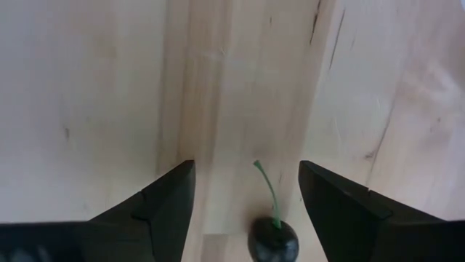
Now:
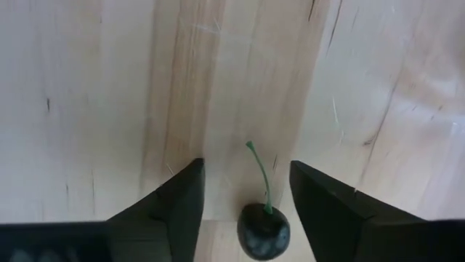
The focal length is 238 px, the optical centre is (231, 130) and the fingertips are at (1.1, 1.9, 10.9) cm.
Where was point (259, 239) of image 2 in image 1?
[268, 251]
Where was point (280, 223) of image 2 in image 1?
[289, 236]
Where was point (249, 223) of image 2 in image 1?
[259, 237]
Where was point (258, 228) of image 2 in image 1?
[267, 241]
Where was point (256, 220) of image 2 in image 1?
[265, 234]
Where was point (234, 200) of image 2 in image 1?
[243, 214]
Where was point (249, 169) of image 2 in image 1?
[257, 184]
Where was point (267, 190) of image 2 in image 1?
[275, 204]
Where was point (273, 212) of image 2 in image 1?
[281, 226]
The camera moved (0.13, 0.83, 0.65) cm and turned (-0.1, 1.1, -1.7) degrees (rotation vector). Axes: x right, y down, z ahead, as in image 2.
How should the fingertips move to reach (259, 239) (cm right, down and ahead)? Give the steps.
In image 1: (268, 251)
Lens distortion: small, but the shift is too small to rely on once the turn is undone
Estimated depth ~ 10.0 cm
Right of the camera = (x - centre x) * depth / focal length = (259 - 231) * 10.0 / 238 = 1.2 cm
Down from the camera = (y - centre y) * depth / focal length = (239 - 130) * 10.0 / 238 = 4.6 cm
Offset = (right, down, depth) - fingertips = (1.2, 4.6, 10.0) - (1.1, 1.9, 10.9) = (0.1, 2.7, -0.9) cm
Between the fingers? no
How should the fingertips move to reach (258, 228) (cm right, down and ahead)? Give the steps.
In image 1: (267, 241)
Lens distortion: small
Without the rotation = (267, 241) rotated by (0.1, -1.1, 1.7) degrees = (259, 241)
Parallax in y = 241 - 228 = 13 px
Pixels from centre = 241 - 130 = 111 px
Depth = (focal length * move down - pixels from centre * move ahead) / parallax = (238 * 0.83 - 111 * 0.65) / 13 = (197.54 - 72.15) / 13 = 125.39 / 13 = 9.6 cm
Right of the camera = (x - centre x) * depth / focal length = (258 - 231) * 9.6 / 238 = 1.1 cm
Down from the camera = (y - centre y) * depth / focal length = (228 - 130) * 9.6 / 238 = 4.0 cm
Offset = (right, down, depth) - fingertips = (1.1, 4.0, 9.6) - (1.1, 1.9, 10.9) = (0.0, 2.1, -1.3) cm
Between the fingers? maybe
